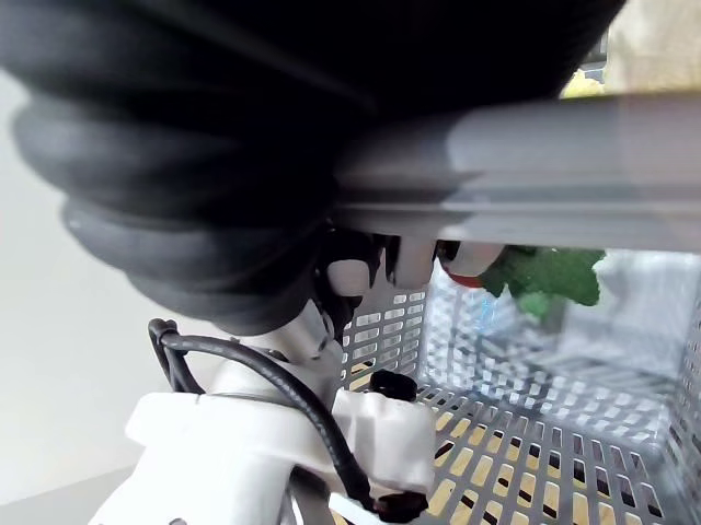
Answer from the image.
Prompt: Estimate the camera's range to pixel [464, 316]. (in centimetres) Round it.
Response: about 36cm

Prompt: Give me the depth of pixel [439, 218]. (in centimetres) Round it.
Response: about 7cm

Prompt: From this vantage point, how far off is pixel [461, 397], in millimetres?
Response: about 342mm

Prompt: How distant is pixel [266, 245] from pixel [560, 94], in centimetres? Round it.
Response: about 7cm

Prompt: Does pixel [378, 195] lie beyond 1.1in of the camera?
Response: yes

